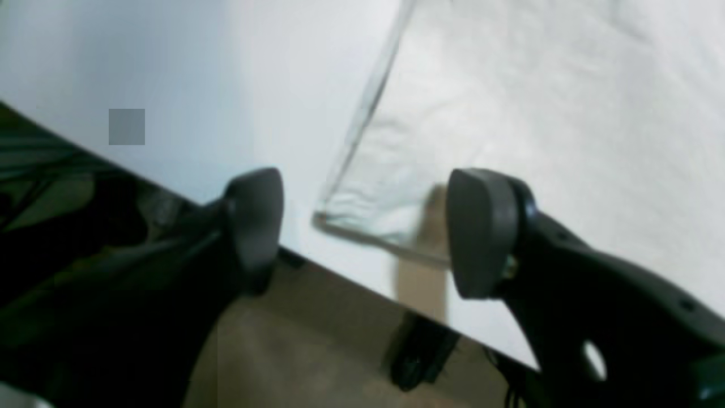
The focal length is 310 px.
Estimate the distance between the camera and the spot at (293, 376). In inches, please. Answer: 37.5 inches
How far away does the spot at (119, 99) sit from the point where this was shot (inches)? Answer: 5.0 inches
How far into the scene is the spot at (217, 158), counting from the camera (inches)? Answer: 5.1 inches
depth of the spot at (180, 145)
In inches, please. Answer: 5.1 inches
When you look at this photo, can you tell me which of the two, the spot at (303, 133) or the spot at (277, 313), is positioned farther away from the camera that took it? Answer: the spot at (277, 313)
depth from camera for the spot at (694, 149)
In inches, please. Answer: 5.0 inches
